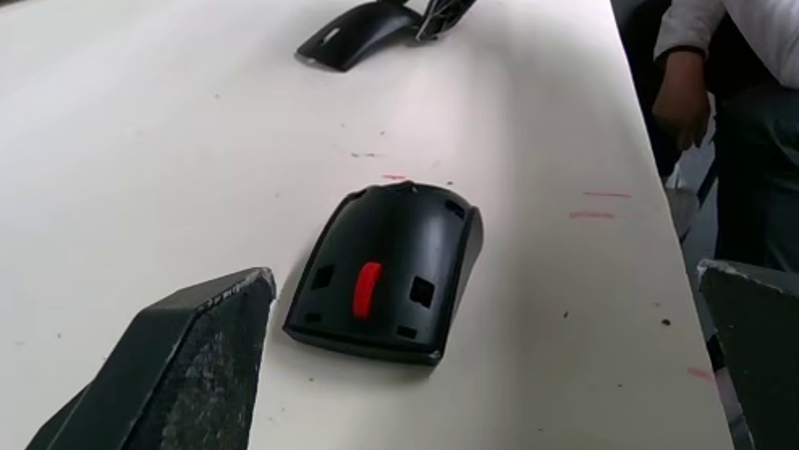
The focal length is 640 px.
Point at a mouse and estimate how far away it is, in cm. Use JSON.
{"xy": [392, 261], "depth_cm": 22.6}
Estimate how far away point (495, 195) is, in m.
0.31
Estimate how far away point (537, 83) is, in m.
0.43
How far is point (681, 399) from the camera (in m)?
0.21
